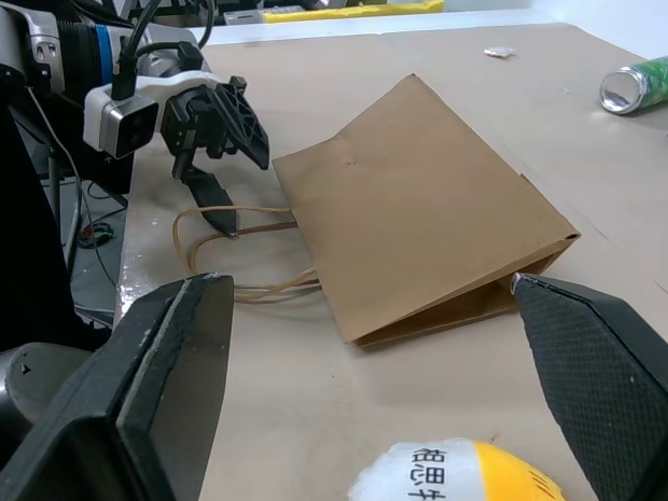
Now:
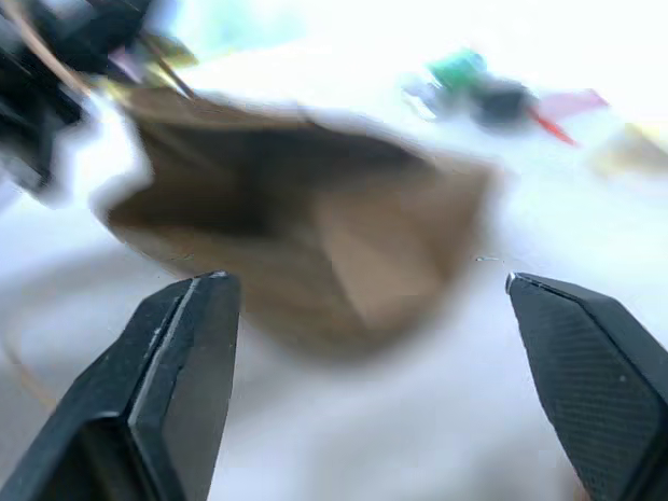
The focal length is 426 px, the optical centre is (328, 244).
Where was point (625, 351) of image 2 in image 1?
on the gripper
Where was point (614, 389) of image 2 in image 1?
on the gripper
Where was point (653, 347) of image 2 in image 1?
on the gripper
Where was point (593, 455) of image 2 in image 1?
on the gripper
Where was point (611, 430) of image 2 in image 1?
on the gripper
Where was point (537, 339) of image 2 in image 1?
on the gripper
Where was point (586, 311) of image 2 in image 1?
on the gripper
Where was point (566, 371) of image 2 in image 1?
on the gripper
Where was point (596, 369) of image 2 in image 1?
on the gripper
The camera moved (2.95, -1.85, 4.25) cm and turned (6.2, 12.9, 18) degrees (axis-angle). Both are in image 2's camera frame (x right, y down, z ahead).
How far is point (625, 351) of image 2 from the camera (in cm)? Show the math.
Match in image 1: it moves with the camera, so can't triangulate
Estimated depth ≈ 6.3 cm
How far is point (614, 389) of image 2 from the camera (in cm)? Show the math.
Match in image 1: it moves with the camera, so can't triangulate
Estimated depth ≈ 6.5 cm
